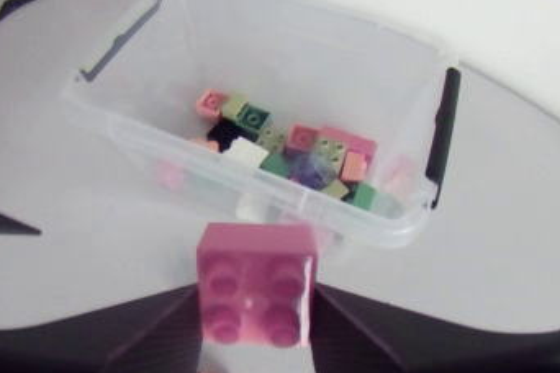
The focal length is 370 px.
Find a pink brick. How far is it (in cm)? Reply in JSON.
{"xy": [259, 282], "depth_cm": 9.4}
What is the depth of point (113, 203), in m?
0.41
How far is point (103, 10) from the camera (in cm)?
58.5
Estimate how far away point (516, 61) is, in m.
0.43
